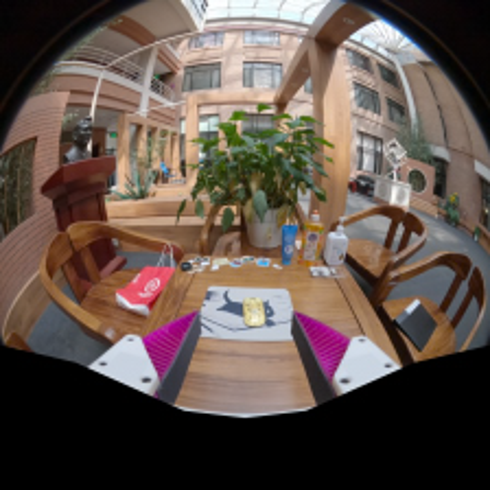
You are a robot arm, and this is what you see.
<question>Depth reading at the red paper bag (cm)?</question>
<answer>Roughly 71.8 cm.</answer>
